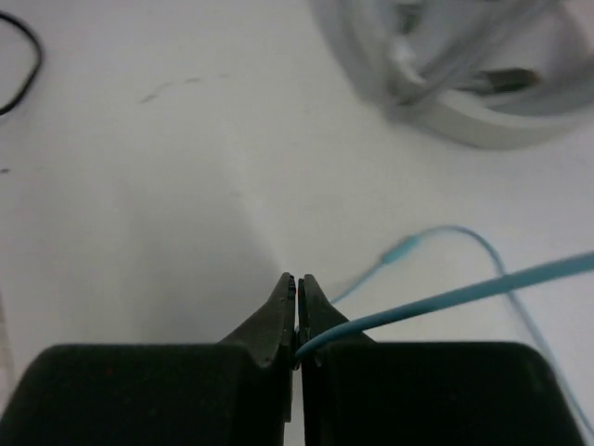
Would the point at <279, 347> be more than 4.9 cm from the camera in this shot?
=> Yes
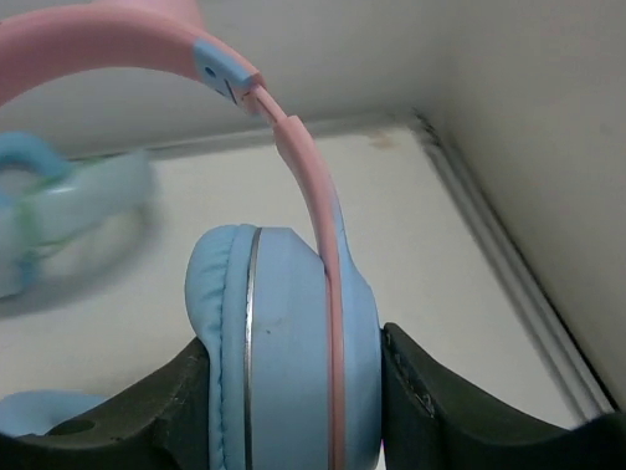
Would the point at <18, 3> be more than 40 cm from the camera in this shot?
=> Yes
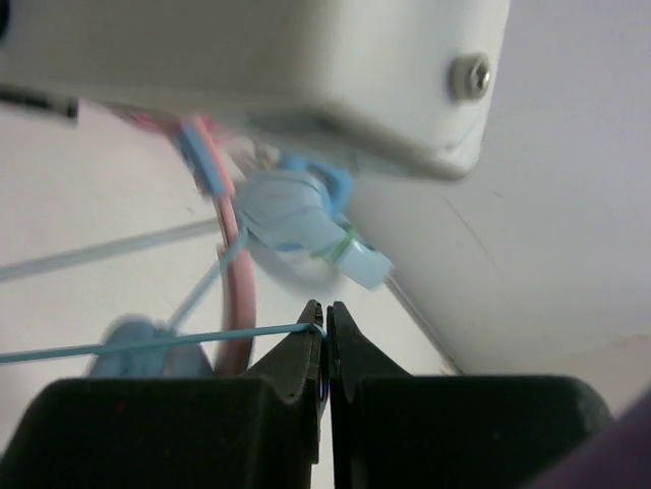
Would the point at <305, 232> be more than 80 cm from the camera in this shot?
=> No
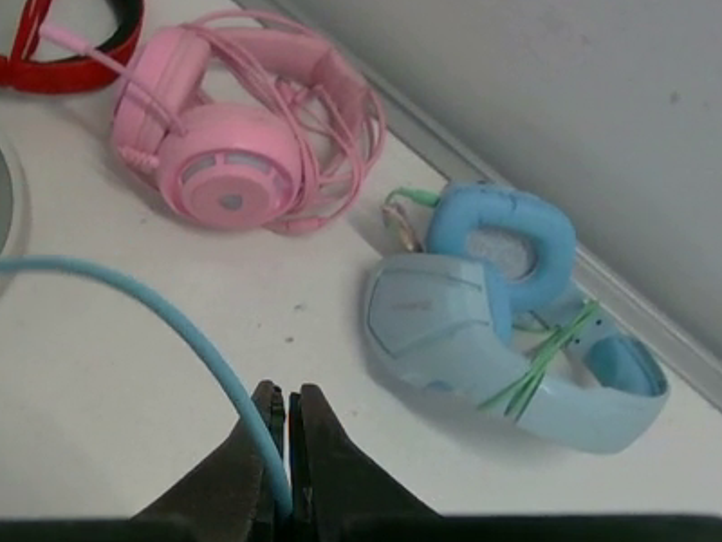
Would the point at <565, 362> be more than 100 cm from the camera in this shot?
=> No
